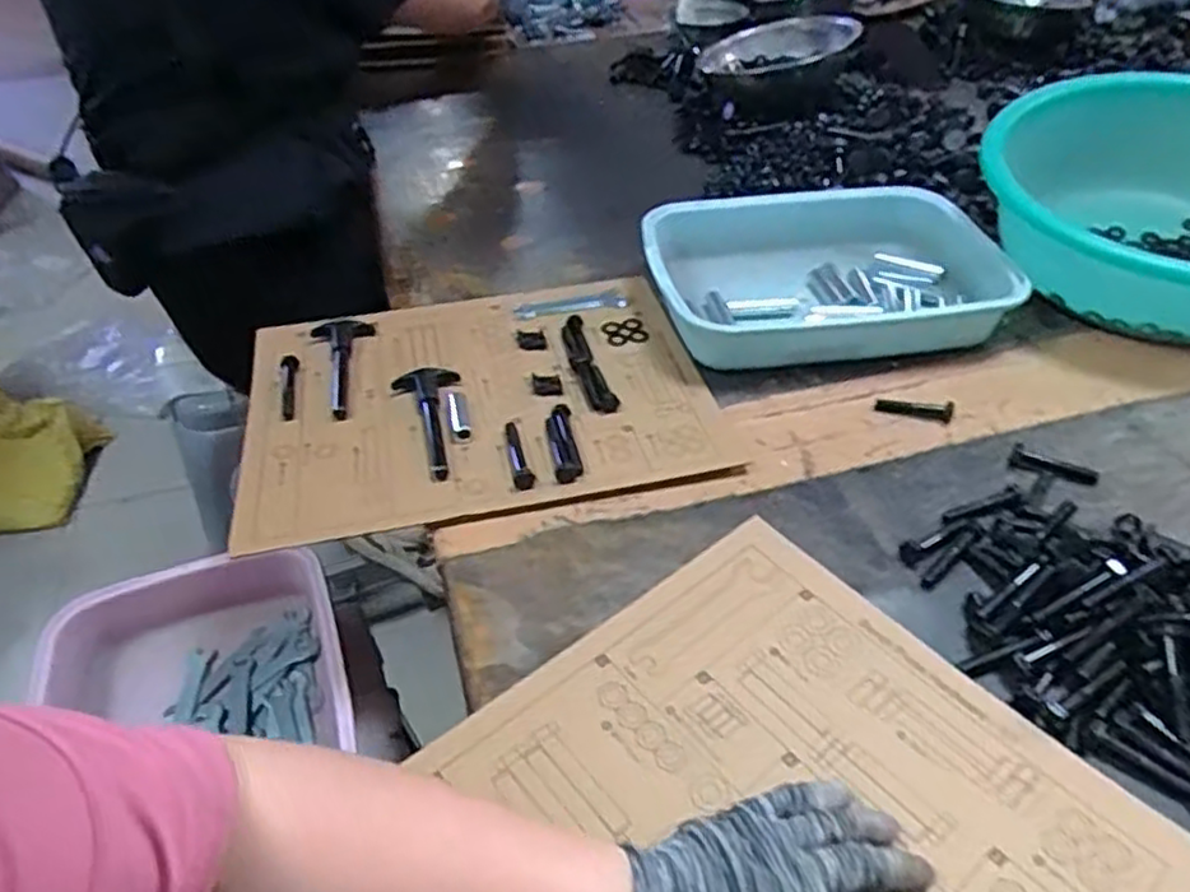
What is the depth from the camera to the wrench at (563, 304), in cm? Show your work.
Edges: (513, 311), (626, 297)
Actual span across the line of sight ~ 10.8 cm
Span in pixels = sqrt((626 - 513)**2 + (311 - 297)**2) = 114 px
Focal length ~ 840 px
Distance from the camera = focal length * actual span / span in pixels = 840 * 10.8 / 114 = 79.6 cm
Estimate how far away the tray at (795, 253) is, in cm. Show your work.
Edges: (657, 292), (1016, 265)
Actual span across the line of sight ~ 33.5 cm
Span in pixels = sqrt((1016 - 657)**2 + (292 - 265)**2) = 360 px
Distance from the camera = focal length * actual span / span in pixels = 840 * 33.5 / 360 = 78.2 cm
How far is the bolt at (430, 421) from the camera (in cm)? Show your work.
Edges: (449, 370), (435, 481)
Actual span across the line of sight ~ 9.0 cm
Span in pixels = sqrt((449 - 435)**2 + (481 - 370)**2) = 112 px
Distance from the camera = focal length * actual span / span in pixels = 840 * 9.0 / 112 = 67.5 cm
